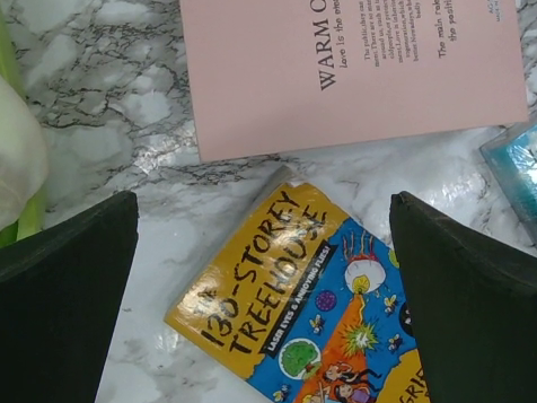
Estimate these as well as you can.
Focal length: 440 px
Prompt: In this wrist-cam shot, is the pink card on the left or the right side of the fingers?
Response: right

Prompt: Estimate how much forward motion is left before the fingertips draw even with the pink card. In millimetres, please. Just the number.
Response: 155

